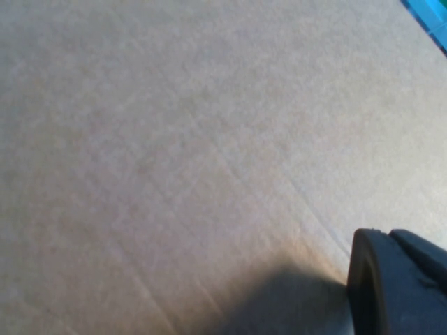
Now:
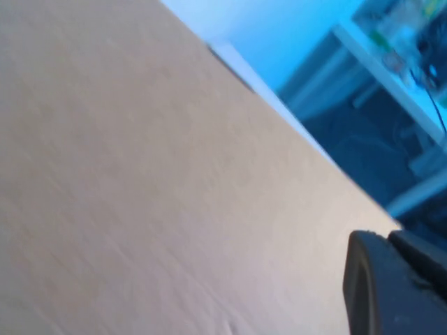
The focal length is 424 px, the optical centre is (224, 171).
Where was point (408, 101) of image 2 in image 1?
out of view
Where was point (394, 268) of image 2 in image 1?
on the gripper
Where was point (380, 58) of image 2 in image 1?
out of view
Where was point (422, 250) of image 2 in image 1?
on the gripper
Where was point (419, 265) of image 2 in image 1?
on the gripper
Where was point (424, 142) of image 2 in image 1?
out of view
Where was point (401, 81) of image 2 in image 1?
out of view
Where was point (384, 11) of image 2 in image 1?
out of view
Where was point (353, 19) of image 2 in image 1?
out of view
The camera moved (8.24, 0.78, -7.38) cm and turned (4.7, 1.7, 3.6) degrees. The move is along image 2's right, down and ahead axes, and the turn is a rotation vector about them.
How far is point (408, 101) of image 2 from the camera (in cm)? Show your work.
In image 1: out of view, so can't triangulate
Estimated depth ≈ 91.8 cm
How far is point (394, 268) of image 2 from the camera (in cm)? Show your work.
In image 1: it moves with the camera, so can't triangulate
Estimated depth ≈ 9.4 cm
